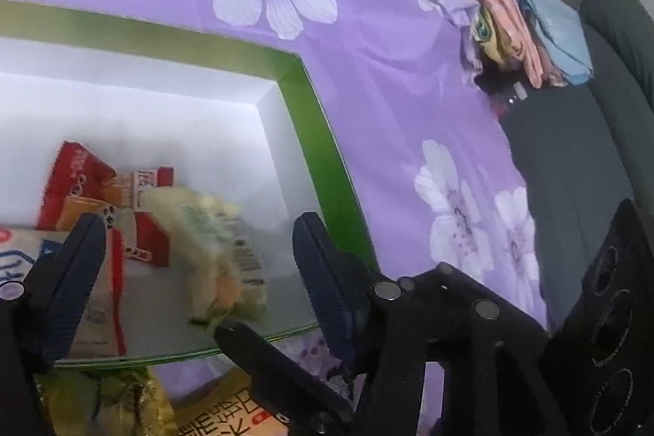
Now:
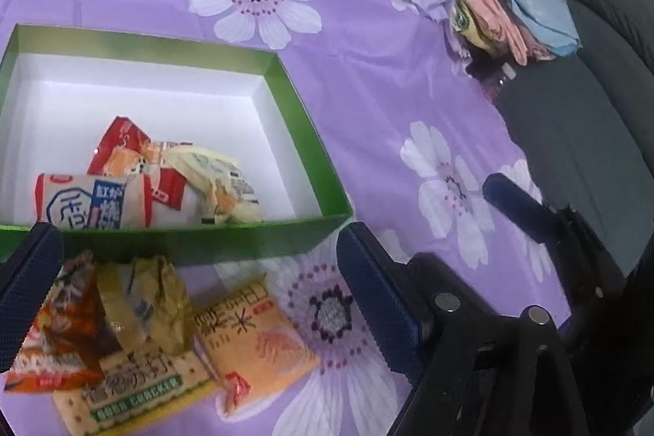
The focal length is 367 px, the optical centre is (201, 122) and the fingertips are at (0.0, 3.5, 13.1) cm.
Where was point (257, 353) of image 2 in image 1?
out of view
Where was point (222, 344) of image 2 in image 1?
out of view
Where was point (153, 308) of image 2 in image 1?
out of view
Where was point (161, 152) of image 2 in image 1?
[133, 190]
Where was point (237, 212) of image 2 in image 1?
[240, 295]
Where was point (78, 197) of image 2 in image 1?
[19, 265]
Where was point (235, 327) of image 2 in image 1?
out of view
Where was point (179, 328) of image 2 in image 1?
out of view
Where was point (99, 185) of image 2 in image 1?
[48, 248]
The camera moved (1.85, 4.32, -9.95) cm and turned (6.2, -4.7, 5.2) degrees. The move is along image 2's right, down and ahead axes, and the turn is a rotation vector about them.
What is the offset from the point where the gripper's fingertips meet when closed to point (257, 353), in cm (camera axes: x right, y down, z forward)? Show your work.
In image 1: out of view, so can't triangulate
Estimated depth ≈ 20.4 cm
Right of the camera ≈ 3.7 cm
Down from the camera ≈ 15.1 cm
From the fingertips = (right, down, depth) - fingertips = (3.7, 15.1, 20.4) - (0.0, 3.5, 13.1) = (3.7, 11.6, 7.3) cm
Between the fingers? no
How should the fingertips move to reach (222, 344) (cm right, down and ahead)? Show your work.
In image 1: out of view, so can't triangulate
Estimated depth ≈ 20.4 cm
Right of the camera ≈ 1.3 cm
Down from the camera ≈ 14.2 cm
From the fingertips = (right, down, depth) - fingertips = (1.3, 14.2, 20.4) - (0.0, 3.5, 13.1) = (1.3, 10.7, 7.3) cm
Between the fingers? no
